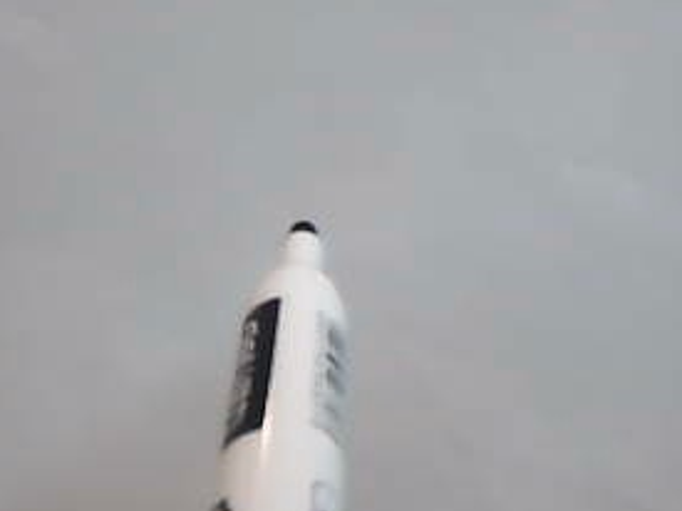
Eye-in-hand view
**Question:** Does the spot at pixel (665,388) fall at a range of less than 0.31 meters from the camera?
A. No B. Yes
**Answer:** B. Yes

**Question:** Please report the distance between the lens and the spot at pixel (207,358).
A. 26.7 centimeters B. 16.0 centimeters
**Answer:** A. 26.7 centimeters

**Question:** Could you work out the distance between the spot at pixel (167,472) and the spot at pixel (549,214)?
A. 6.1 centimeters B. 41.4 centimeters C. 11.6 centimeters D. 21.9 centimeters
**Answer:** C. 11.6 centimeters

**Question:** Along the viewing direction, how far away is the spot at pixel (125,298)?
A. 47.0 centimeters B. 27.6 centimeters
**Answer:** B. 27.6 centimeters

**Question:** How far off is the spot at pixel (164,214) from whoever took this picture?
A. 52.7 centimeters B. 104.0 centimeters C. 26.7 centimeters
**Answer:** C. 26.7 centimeters

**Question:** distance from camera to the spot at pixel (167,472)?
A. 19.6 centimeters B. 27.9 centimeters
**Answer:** B. 27.9 centimeters

